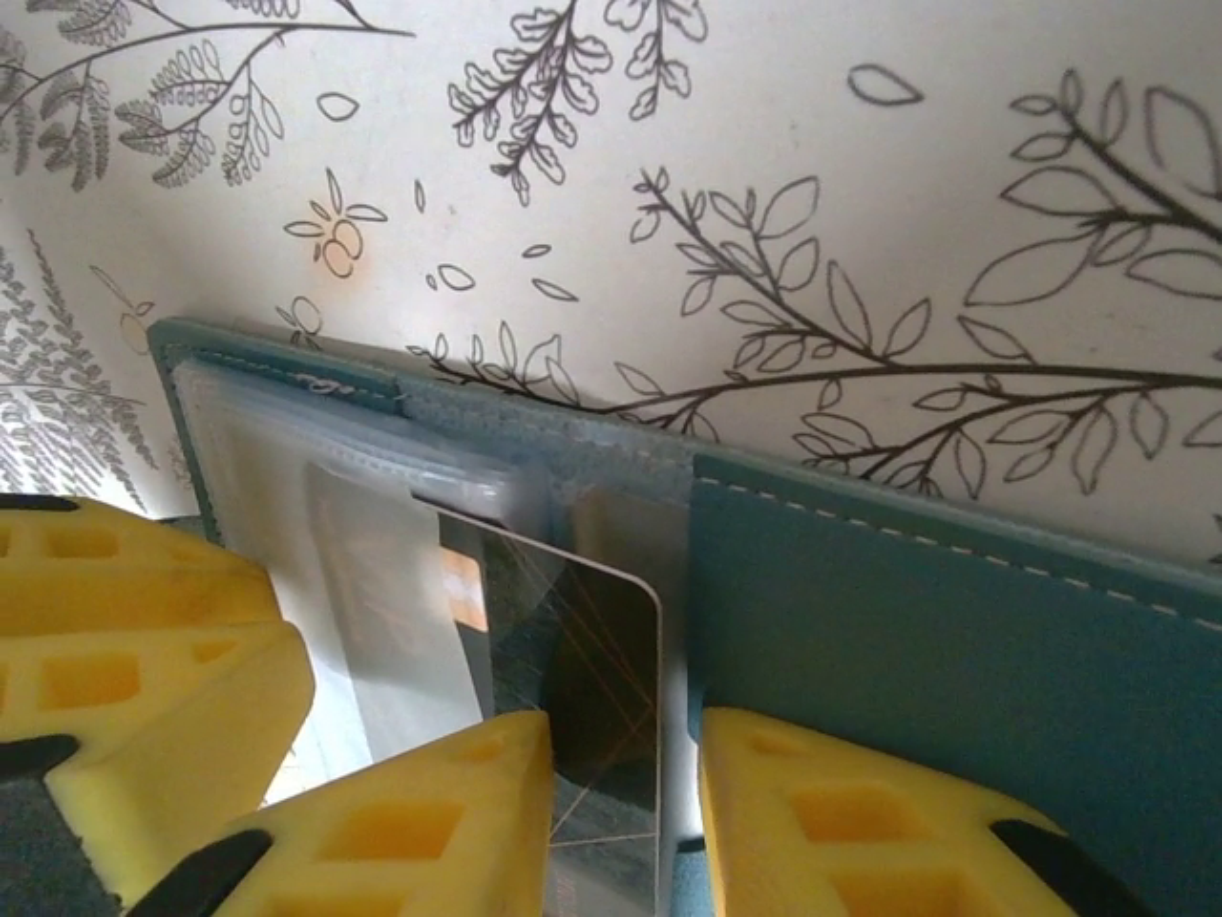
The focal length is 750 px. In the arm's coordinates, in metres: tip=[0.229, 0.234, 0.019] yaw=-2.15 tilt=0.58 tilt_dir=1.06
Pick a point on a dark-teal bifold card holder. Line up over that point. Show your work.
Dark-teal bifold card holder: at (936, 612)
Going straight down, the gripper lands at: (626, 742)
Error right in the image ~ 0.031 m
Error up in the image ~ 0.031 m
Image right, in the arm's axes = (cos(yaw), sin(yaw)) = (cos(-2.15), sin(-2.15)) = (-0.547, -0.837)
Image up, in the arm's axes = (-sin(yaw), cos(yaw)) = (0.837, -0.547)
Move = error right * image right + error up * image up = 0.031 * (-0.547, -0.837) + 0.031 * (0.837, -0.547) = (0.009, -0.043) m
Goal = tip + move = (0.229, 0.234) + (0.009, -0.043) = (0.238, 0.191) m
Length of the move = sqrt(0.009**2 + (-0.043)**2) = 0.044 m
Lined up to begin with (within 0.02 m)? 0.044 >= 0.02, so no
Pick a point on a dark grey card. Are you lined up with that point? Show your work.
Dark grey card: at (573, 621)
Going straight down, the gripper lands at: (626, 742)
Error right in the image ~ -0.007 m
Error up in the image ~ 0.017 m
Image right, in the arm's axes = (cos(yaw), sin(yaw)) = (cos(-2.15), sin(-2.15)) = (-0.547, -0.837)
Image up, in the arm's axes = (-sin(yaw), cos(yaw)) = (0.837, -0.547)
Move = error right * image right + error up * image up = -0.007 * (-0.547, -0.837) + 0.017 * (0.837, -0.547) = (0.018, -0.003) m
Goal = tip + move = (0.229, 0.234) + (0.018, -0.003) = (0.247, 0.231) m
Length of the move = sqrt(0.018**2 + (-0.003)**2) = 0.018 m
Lined up (within 0.02 m)? 0.018 < 0.02, so yes
